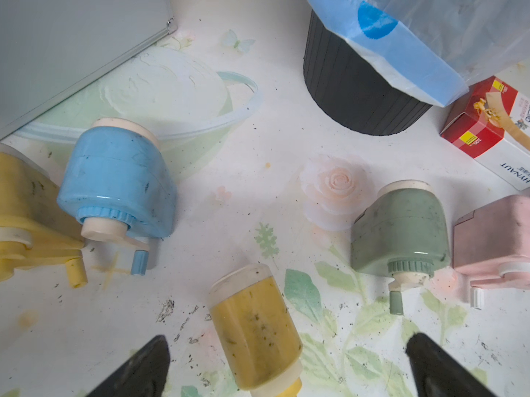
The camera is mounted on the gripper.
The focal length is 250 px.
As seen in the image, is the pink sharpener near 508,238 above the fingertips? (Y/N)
Y.

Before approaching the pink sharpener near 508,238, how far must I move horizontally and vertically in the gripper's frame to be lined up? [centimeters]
right by 19.6, down by 3.4

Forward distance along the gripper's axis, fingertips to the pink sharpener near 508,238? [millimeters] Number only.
126

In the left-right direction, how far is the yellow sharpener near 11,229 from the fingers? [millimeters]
left by 175

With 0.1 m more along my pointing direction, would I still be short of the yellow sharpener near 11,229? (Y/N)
N.

